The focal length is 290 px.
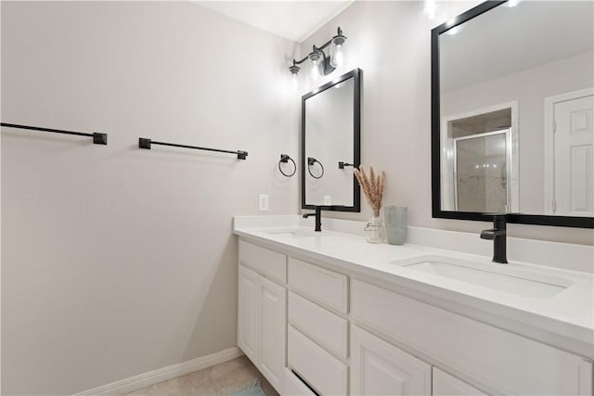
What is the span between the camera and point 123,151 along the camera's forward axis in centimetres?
162

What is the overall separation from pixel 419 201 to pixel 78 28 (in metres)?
1.98

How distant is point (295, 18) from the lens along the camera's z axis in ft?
6.48

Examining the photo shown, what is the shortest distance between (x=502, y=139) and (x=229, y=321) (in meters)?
1.84

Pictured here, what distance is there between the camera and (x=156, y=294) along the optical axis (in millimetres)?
1717

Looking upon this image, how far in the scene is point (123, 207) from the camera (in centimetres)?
162

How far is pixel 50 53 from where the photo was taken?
145 centimetres

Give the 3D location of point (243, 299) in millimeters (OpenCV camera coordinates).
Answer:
(-347, 657, 1880)

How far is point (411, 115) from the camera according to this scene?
145 cm

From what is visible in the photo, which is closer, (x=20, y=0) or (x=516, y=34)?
(x=516, y=34)

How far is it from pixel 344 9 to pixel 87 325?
7.82 ft

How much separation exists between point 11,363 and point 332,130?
209cm

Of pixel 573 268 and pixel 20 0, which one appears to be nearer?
pixel 573 268

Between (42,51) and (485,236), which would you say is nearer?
(485,236)

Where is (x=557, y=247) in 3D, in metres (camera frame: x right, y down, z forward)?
(0.87, 0.17, 0.97)

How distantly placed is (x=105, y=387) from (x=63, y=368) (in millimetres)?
237

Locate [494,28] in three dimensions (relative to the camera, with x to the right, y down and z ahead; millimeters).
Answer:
(783, -675, 1149)

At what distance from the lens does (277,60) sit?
7.17 ft

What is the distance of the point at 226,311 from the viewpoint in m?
1.95

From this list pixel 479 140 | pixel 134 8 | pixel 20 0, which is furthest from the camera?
pixel 134 8

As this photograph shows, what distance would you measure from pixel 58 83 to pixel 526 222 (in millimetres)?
2190

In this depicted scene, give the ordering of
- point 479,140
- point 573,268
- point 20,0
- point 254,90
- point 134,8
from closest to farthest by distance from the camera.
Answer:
point 573,268
point 479,140
point 20,0
point 134,8
point 254,90

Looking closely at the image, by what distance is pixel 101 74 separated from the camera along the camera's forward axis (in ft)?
5.16
